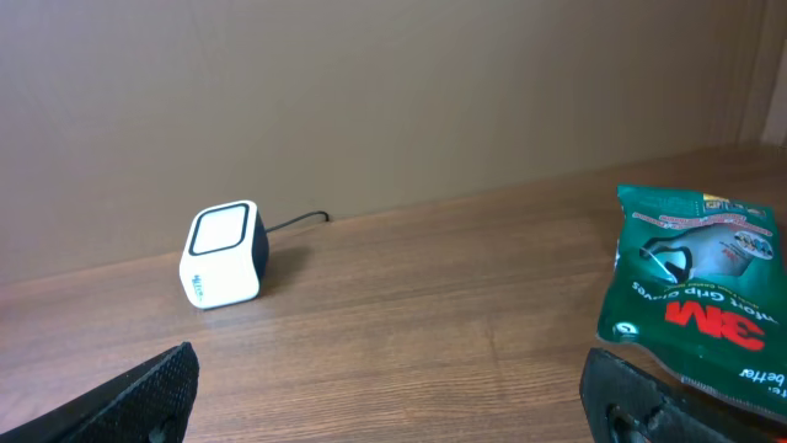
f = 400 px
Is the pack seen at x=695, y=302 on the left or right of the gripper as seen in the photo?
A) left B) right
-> B)
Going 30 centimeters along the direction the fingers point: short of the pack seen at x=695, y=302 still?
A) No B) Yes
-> A)
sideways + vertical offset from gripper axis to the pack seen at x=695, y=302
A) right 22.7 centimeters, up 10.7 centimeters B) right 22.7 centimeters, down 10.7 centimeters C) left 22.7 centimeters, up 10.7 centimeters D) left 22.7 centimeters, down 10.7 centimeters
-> B)
